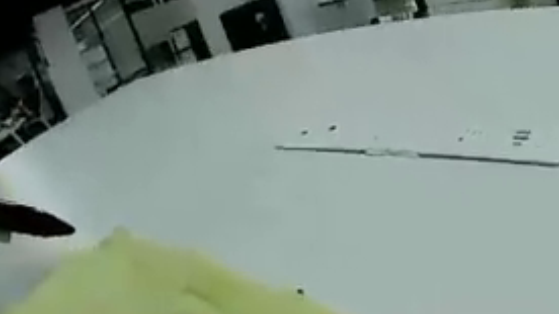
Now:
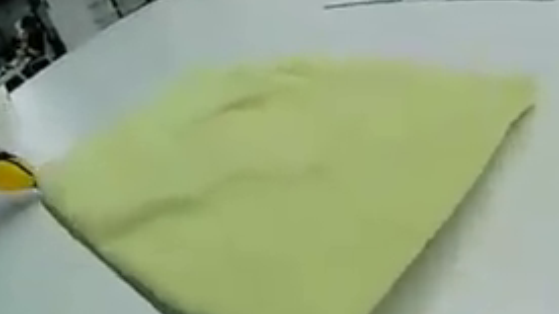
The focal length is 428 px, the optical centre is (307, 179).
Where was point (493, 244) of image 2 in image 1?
out of view
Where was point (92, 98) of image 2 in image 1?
hidden
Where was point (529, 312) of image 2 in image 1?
out of view
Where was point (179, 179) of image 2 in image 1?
out of view
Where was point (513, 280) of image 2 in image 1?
out of view
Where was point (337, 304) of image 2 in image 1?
out of view
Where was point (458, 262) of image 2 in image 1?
out of view
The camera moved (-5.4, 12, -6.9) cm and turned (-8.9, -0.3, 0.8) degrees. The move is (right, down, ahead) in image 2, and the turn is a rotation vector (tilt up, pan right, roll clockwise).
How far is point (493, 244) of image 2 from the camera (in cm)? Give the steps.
In image 1: out of view, so can't triangulate
Estimated depth ≈ 15.4 cm
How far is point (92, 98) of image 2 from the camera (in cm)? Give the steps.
In image 1: hidden, so can't triangulate
Estimated depth ≈ 59.3 cm
